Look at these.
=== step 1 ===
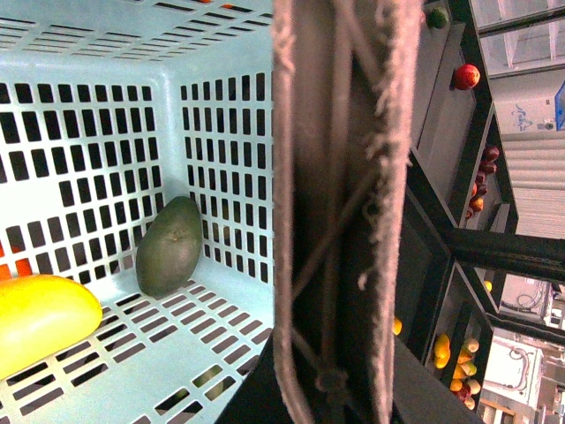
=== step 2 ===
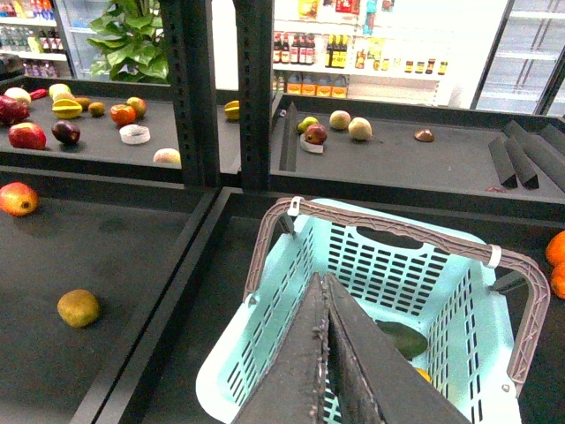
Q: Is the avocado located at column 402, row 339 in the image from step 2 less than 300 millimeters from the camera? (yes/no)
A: No
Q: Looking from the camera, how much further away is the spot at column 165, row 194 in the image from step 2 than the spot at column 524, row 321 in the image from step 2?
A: 559 millimeters
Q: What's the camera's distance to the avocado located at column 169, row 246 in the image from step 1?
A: 328 millimeters
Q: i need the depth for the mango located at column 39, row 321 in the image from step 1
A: 239 millimeters
